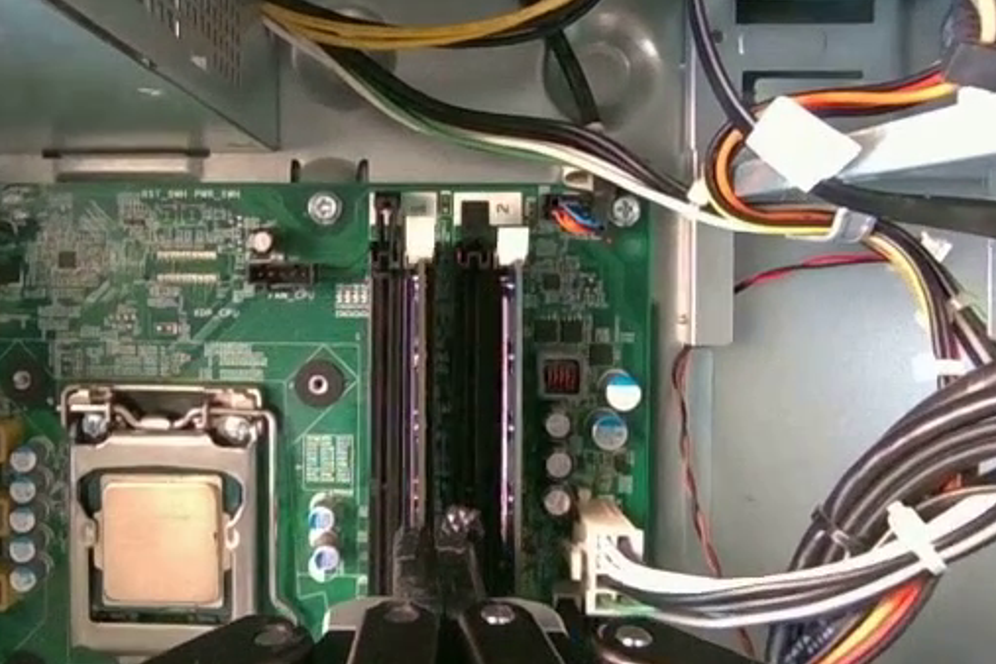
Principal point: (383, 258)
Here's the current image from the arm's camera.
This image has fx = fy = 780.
What translation vector, in cm, points from the camera to the processor socket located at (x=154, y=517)? Axes: x right, y down, z forward.
(-5.6, 6.3, 18.8)
